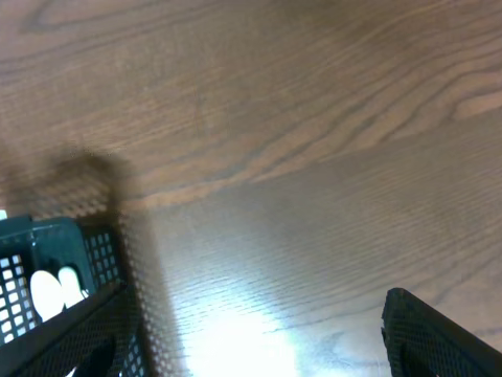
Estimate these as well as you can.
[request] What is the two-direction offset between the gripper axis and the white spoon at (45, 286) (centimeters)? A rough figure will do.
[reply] left: 23, then down: 18
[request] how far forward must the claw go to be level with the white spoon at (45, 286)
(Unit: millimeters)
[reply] 215
